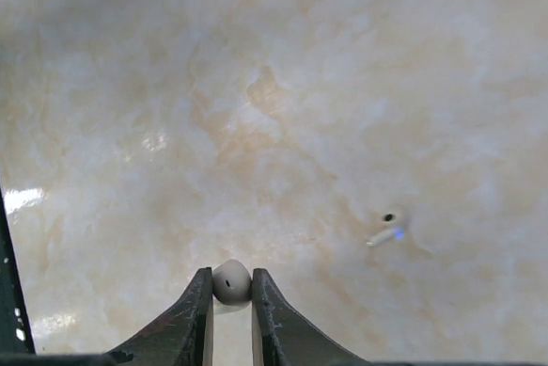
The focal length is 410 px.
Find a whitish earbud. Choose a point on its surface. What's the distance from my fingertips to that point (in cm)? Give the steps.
Where the fingertips would meet: at (235, 277), depth: about 14.9 cm
Whitish earbud: at (230, 274), depth: about 14.5 cm
Ahead = object depth - fingertip depth = 14.5 - 14.9 = -0.4 cm
Right of the fingertips: about -0.2 cm
Down from the fingertips: about -0.2 cm
Distance = sqrt(ahead^2 + right^2 + down^2) = sqrt((-0.4)^2 + (-0.2)^2 + (-0.2)^2) = 0.5 cm
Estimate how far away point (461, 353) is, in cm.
25.7
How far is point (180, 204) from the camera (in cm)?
30.9
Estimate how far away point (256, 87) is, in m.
0.300
